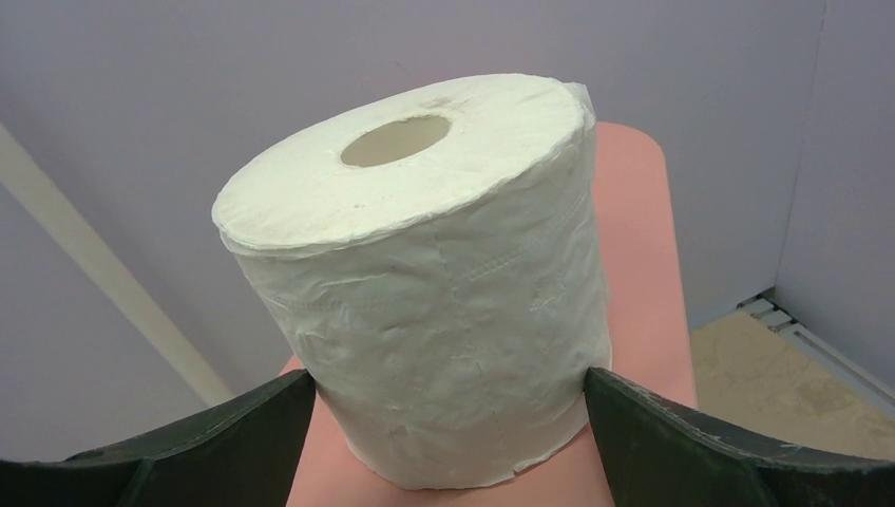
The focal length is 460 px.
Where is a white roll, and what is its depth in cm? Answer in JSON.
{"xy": [405, 222], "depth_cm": 8.5}
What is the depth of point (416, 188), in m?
0.095
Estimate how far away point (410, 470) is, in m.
0.140
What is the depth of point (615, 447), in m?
0.119
